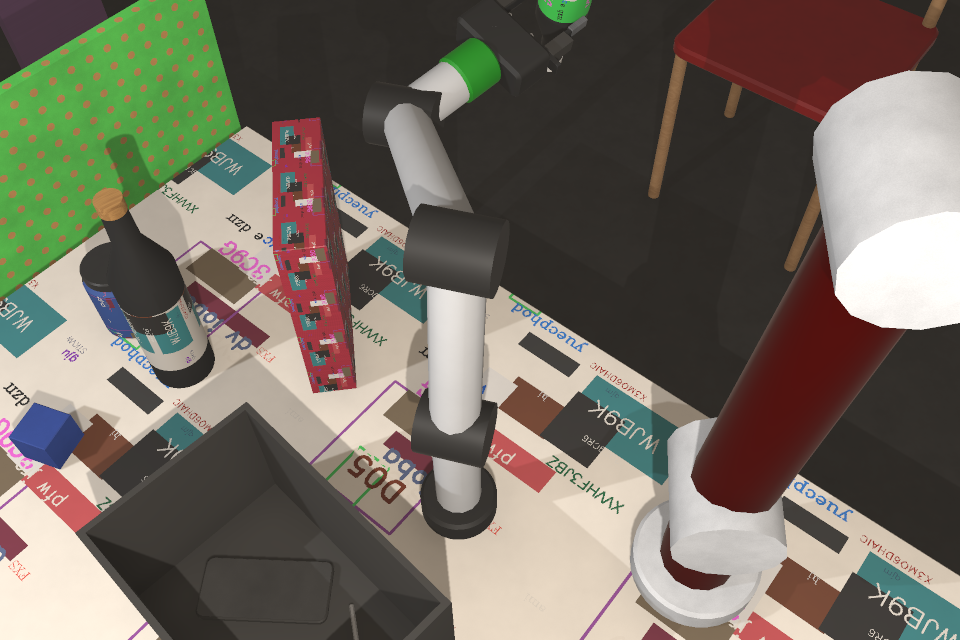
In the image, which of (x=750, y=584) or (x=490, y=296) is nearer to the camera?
(x=490, y=296)

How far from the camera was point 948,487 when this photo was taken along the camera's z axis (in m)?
1.876

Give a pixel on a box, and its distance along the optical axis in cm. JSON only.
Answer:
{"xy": [312, 253], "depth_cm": 95.6}

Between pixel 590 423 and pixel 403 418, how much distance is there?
228 mm

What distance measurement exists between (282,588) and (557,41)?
2.184ft

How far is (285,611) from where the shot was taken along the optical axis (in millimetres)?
992

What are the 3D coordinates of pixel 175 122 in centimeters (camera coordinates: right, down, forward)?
(-45.0, -29.2, 138.4)

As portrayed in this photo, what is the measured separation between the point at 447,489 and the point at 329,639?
19.9 centimetres

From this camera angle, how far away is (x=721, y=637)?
0.984m

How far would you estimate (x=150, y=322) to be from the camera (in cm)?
105.8

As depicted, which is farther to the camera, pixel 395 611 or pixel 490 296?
pixel 395 611

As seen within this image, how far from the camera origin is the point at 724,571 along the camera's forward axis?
2.921 ft

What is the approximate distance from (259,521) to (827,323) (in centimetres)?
69.4

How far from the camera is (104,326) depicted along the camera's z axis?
4.029 ft

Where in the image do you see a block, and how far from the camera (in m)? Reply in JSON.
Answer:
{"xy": [46, 435], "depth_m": 1.075}

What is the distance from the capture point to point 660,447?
3.665 feet

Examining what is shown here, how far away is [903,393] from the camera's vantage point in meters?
2.007

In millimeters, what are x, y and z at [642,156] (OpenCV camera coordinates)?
(423, -426, 2439)

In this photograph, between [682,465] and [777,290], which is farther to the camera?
[777,290]
